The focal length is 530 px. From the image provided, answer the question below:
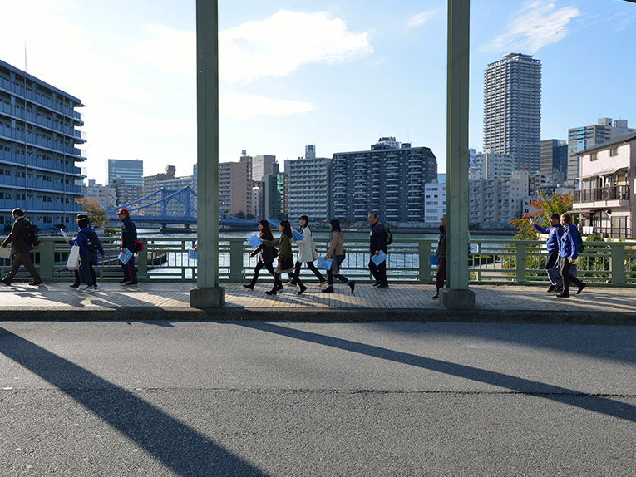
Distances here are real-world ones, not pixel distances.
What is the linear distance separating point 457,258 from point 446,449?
19.5 feet

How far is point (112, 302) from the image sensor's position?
32.6ft

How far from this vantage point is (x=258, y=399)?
4.74m

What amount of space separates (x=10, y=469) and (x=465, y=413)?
11.0ft

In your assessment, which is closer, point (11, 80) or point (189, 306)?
point (189, 306)

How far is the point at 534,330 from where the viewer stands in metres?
8.21

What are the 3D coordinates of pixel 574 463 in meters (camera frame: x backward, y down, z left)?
(-3.45, 1.48, -1.68)

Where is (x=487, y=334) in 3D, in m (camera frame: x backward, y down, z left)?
(-7.85, 1.43, -2.54)

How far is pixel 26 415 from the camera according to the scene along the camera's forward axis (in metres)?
4.29

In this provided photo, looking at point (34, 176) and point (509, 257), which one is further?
point (34, 176)

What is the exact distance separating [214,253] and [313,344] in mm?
3136

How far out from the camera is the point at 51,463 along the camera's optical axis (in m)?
3.45

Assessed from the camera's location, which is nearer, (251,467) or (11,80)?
(251,467)

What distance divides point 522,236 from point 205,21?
125 ft

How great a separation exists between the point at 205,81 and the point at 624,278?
11.0m

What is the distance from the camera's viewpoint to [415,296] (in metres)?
11.0

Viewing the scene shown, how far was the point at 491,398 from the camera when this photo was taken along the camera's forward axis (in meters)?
4.80

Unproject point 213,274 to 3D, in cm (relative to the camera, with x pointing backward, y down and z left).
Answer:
(-948, 65, 187)

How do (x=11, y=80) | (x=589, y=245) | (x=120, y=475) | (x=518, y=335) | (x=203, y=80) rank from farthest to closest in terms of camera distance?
(x=11, y=80), (x=589, y=245), (x=203, y=80), (x=518, y=335), (x=120, y=475)

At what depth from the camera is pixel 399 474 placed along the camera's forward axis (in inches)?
130

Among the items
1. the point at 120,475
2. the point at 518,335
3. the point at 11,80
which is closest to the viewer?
the point at 120,475

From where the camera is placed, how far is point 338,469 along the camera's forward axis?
337 cm

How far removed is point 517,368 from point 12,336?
6.72 m
